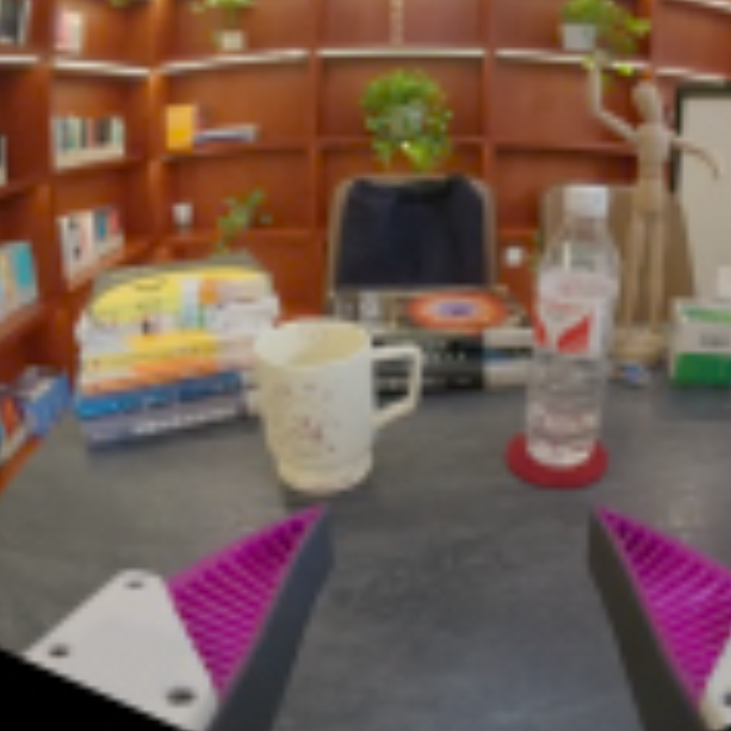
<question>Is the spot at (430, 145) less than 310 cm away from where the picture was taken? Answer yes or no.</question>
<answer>yes</answer>
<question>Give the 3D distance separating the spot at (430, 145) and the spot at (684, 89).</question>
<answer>118 cm</answer>
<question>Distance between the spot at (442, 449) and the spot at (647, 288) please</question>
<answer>33 cm</answer>
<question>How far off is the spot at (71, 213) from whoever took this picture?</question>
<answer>209 cm</answer>
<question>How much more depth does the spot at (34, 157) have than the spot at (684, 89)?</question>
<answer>38 cm</answer>
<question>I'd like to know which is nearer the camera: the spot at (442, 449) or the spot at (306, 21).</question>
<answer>the spot at (442, 449)</answer>
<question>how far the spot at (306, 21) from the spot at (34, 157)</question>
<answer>143 cm</answer>
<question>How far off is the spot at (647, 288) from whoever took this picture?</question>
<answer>58 cm</answer>
